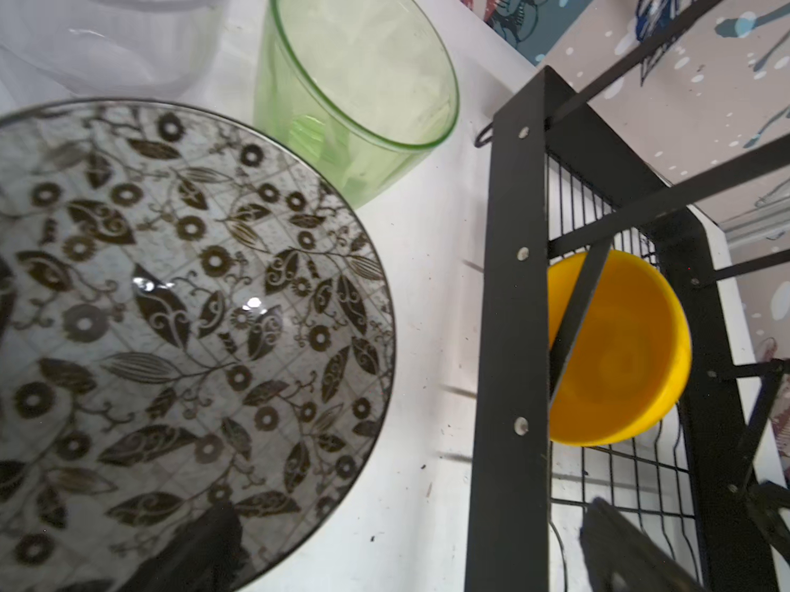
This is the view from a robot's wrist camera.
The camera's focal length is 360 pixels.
To look directly at the pink-patterned bowl at pixel [137, 341], should a person sharing the camera's viewpoint turn left or right? Format: JSON
=> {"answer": "left"}
Turning the image 90 degrees clockwise, in which half would the yellow bowl at pixel [623, 353] land, bottom or top? Format: JSON
=> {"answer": "bottom"}
Should the operator aim the camera further right or left to frame the yellow bowl at pixel [623, 353] in the middle? Format: JSON
=> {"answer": "right"}
Which half of the picture would contain the part of the pink-patterned bowl at pixel [137, 341], left or right, after a flip that keeps the left and right edges where they are? Format: JSON
=> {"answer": "left"}
